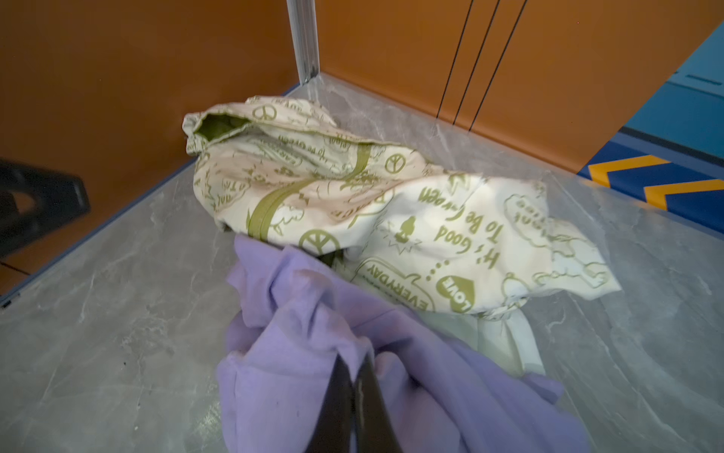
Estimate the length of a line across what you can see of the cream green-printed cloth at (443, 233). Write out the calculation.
Real size ~ 58.9 cm
Opposite edges: (187, 142), (608, 292)
Apparent size = sqrt((608 - 187)**2 + (292 - 142)**2) = 447 px
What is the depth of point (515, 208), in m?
0.186
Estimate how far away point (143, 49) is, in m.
0.370
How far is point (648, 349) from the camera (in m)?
0.292
